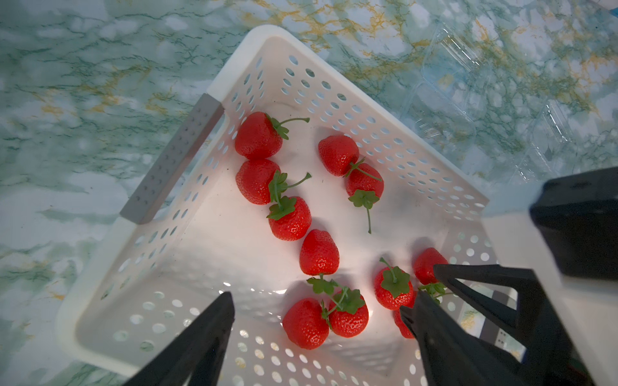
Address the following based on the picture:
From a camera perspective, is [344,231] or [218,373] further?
[344,231]

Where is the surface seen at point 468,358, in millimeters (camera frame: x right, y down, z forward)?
(43, 48, 62)

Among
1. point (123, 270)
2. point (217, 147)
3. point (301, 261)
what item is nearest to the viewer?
point (123, 270)

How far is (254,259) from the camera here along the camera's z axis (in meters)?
0.216

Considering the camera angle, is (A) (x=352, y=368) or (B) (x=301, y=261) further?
(A) (x=352, y=368)

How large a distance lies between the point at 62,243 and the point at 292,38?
236mm

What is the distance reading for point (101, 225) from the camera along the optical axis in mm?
182

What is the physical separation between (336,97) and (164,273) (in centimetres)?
20.9

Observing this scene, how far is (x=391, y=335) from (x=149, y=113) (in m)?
0.335

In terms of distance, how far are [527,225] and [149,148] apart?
0.872ft

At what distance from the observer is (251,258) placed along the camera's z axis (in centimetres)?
21.5

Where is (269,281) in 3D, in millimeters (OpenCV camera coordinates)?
(-50, 95, 219)

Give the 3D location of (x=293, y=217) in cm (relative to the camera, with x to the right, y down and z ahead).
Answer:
(-2.3, 3.0, 19.5)

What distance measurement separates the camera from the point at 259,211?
0.721 feet

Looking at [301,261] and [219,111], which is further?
[301,261]

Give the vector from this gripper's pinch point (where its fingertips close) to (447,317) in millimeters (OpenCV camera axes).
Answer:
(46, -4, -17)

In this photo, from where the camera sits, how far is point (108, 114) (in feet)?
0.614

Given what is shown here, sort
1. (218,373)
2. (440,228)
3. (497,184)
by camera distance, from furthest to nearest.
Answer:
(497,184)
(440,228)
(218,373)

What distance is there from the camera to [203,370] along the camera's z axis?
0.079 meters

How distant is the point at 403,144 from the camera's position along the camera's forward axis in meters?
0.191

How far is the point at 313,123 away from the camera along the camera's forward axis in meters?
0.239

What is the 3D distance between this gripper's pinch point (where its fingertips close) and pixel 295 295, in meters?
0.146

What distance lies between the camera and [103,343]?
126 millimetres

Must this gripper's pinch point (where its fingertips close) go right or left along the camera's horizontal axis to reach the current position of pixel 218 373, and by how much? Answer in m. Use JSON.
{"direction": "left", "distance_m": 0.039}

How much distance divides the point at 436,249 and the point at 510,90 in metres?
0.263

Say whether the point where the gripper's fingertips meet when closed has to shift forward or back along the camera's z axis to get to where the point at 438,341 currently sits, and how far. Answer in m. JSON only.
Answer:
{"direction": "back", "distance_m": 0.020}

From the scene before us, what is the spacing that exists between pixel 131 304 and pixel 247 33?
24.6cm
